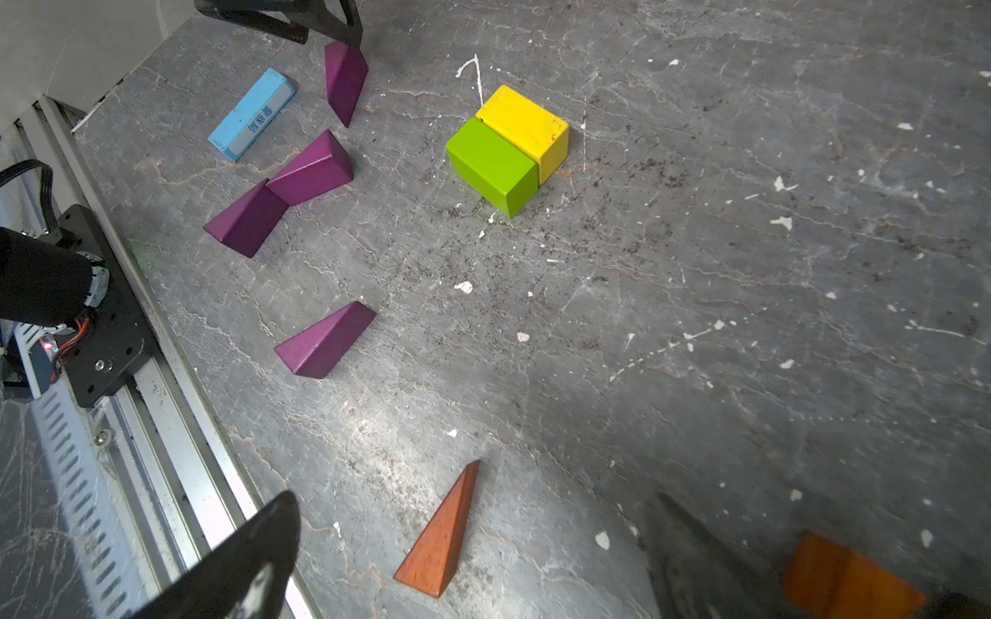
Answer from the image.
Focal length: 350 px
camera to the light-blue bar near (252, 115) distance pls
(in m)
0.313 meters

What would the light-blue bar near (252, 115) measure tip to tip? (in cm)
8.6 centimeters

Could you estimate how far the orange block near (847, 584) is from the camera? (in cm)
13.9 centimeters

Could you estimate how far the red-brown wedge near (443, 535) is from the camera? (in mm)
175 millimeters

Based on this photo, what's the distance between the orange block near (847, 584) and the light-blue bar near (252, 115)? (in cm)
47.5 centimeters

